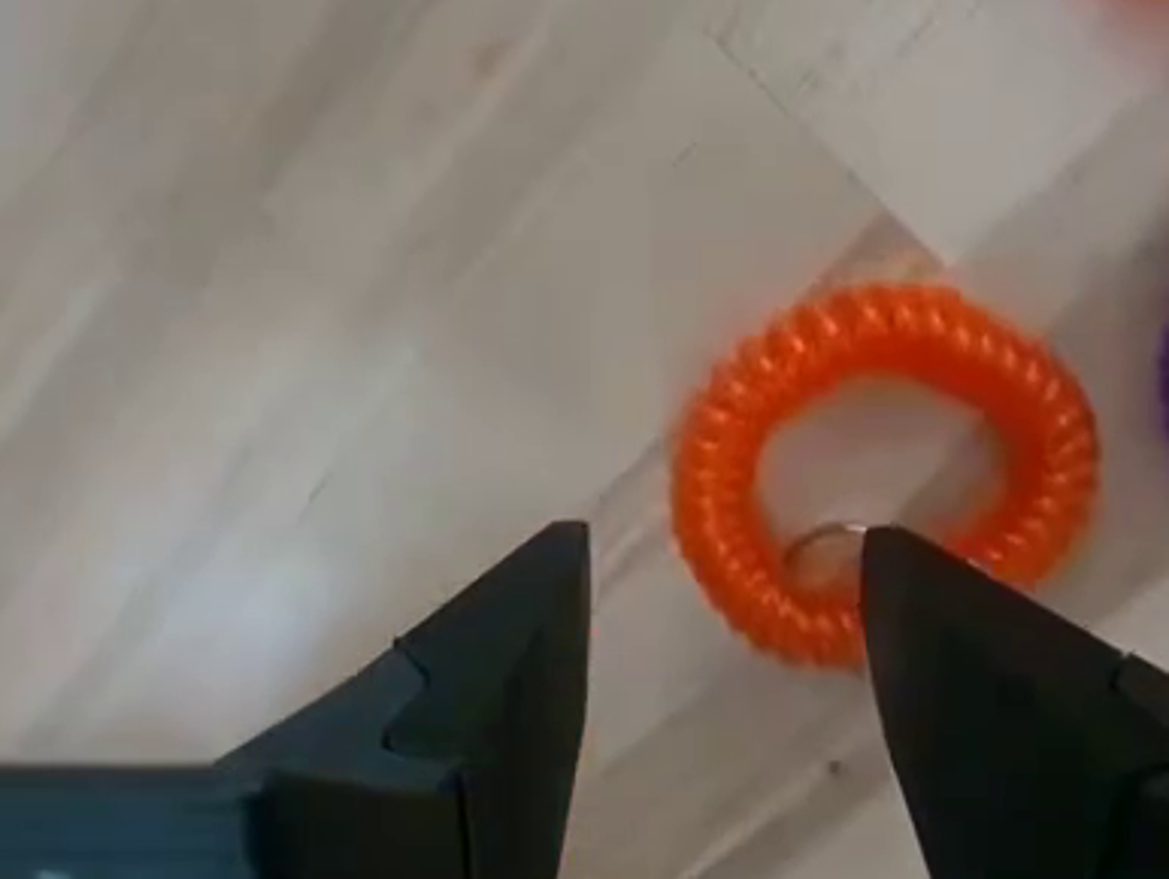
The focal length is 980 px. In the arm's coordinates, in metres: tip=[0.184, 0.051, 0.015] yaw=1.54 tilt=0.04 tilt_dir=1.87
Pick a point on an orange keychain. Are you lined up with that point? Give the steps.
Orange keychain: pixel (891, 328)
Spot straight below the gripper: (726, 498)
Gap right in the image ≈ 0.019 m
Gap up in the image ≈ 0.024 m
Image right, in the arm's axes = (cos(yaw), sin(yaw)) = (cos(1.54), sin(1.54)) = (0.031, 1.000)
Image up, in the arm's axes = (-sin(yaw), cos(yaw)) = (-1.000, 0.031)
Move = gap right × image right + gap up × image up = 0.019 × (0.031, 1.000) + 0.024 × (-1.000, 0.031) = (-0.023, 0.020) m
Goal = tip + move = (0.184, 0.051) + (-0.023, 0.020) = (0.161, 0.071) m
Distance to move = √((-0.023)² + 0.020²) = 0.030 m
Lined up (within 0.02 m)? 0.030 ≥ 0.02, so no
